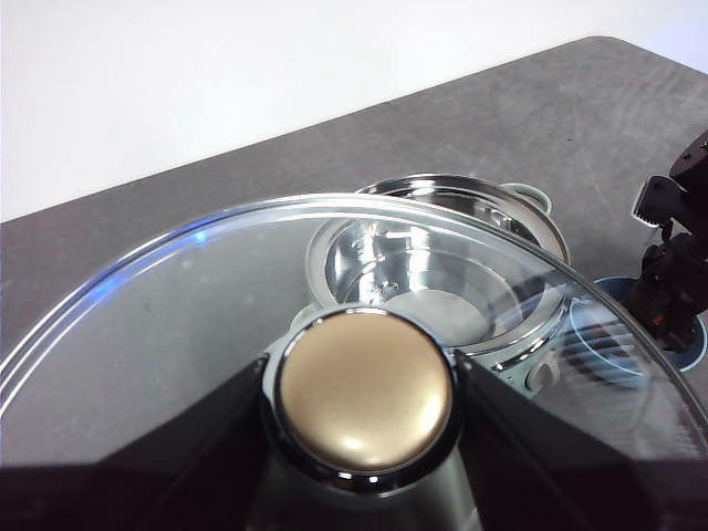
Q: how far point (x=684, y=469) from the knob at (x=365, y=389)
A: 5.1 cm
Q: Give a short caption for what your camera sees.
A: Glass lid held near an open metal pot
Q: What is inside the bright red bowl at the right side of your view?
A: The bowl at the right is blue, not red.
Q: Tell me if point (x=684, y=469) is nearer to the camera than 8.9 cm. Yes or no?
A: yes
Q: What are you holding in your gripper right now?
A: A clear lid, by its knob
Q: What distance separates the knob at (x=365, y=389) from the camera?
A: 9.4 cm
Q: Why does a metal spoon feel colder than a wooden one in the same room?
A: Metal conducts heat away from your skin faster than wood does.
